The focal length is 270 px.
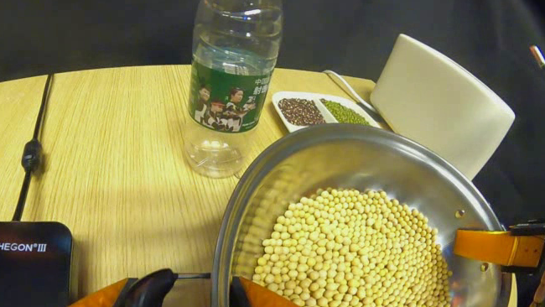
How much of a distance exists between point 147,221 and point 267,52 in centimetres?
17.1

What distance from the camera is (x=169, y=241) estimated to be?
184 mm

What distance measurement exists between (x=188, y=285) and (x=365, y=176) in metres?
0.18

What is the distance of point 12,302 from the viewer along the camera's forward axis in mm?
68

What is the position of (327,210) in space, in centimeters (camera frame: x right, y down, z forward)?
(4.8, 5.1, 21.8)

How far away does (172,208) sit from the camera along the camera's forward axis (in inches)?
8.14

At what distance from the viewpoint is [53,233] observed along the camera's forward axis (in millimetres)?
112

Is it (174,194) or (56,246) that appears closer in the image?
(56,246)

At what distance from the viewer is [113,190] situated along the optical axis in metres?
0.20

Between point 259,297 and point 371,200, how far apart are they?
16.1 cm

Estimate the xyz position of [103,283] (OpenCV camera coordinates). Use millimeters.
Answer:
(-110, 105, 139)

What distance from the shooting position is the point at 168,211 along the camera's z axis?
0.666ft

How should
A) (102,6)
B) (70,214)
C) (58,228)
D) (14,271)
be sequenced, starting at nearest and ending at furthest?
(14,271)
(58,228)
(70,214)
(102,6)

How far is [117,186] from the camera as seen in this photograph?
19.9 cm

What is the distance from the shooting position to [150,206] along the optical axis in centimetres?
19.9

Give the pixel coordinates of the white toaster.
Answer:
[438,102]

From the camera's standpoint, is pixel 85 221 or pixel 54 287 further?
pixel 85 221

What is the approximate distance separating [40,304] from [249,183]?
0.463 feet

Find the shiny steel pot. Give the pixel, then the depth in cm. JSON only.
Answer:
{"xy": [363, 164], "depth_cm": 23.4}

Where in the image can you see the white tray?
(323, 110)
